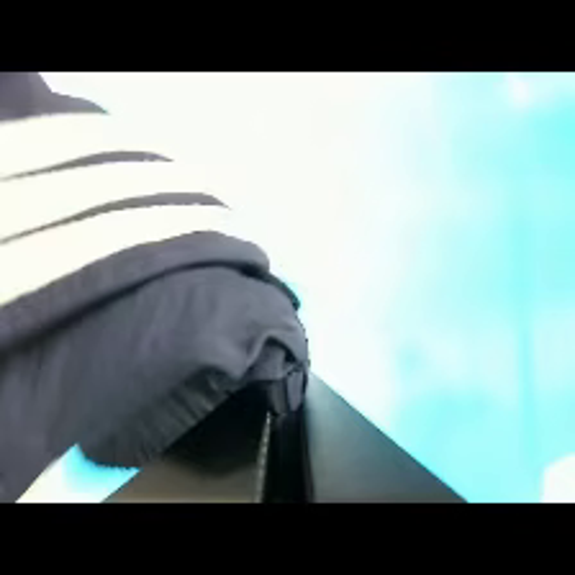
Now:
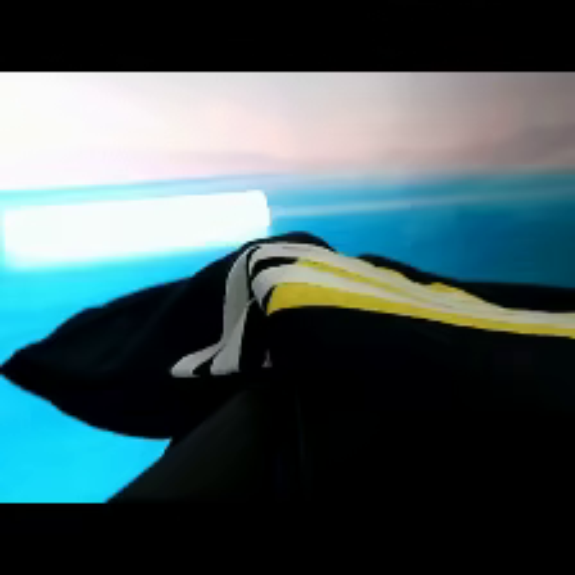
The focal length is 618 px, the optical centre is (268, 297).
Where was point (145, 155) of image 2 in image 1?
out of view
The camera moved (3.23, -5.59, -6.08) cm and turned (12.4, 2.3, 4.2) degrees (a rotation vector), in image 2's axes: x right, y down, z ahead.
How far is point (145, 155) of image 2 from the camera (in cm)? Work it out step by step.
Match in image 1: out of view, so can't triangulate
Depth ≈ 39.2 cm
